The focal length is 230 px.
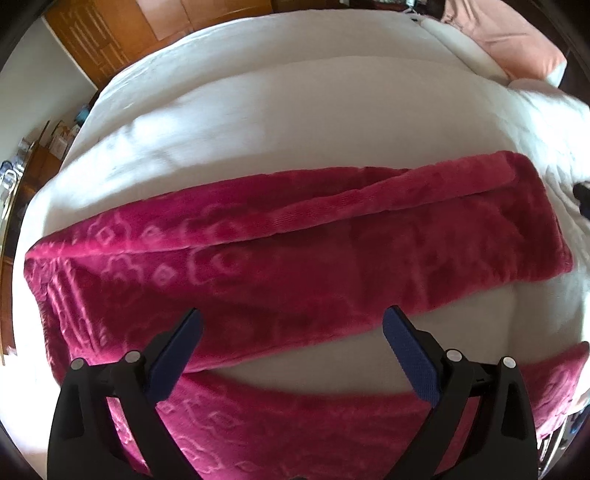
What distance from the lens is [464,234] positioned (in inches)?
7.18

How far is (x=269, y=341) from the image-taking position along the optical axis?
0.600 feet

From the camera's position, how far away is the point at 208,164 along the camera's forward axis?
220 millimetres

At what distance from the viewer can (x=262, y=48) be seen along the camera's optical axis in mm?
374

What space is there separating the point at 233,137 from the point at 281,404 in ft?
0.91

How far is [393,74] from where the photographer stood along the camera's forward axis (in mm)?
220

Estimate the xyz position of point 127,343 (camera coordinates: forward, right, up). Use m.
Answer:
(0.185, -0.186, -0.112)

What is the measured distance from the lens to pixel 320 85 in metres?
0.23

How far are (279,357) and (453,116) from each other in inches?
13.13

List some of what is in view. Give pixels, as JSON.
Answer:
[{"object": "pink pillow", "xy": [516, 47]}]

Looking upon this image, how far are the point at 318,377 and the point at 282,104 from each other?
0.29 meters

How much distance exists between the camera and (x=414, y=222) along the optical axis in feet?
0.63

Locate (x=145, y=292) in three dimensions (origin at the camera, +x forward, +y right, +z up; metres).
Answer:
(0.201, -0.158, -0.053)

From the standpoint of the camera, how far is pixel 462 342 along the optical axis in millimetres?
155

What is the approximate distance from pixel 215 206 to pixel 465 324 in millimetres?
261

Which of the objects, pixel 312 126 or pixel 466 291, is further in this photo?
pixel 312 126
